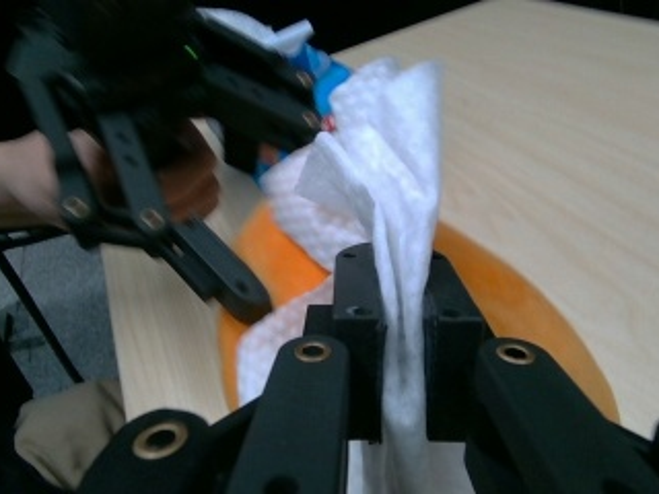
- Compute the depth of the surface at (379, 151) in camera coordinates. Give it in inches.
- approx. 4.2 inches
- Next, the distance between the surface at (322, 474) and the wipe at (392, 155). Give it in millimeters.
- approx. 74 millimeters
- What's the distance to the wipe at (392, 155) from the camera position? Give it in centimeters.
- approx. 10.3 centimeters
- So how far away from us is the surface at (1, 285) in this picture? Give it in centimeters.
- approx. 147.0 centimeters
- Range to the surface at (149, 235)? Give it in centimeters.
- approx. 14.2 centimeters
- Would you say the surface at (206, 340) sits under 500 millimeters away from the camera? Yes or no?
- yes
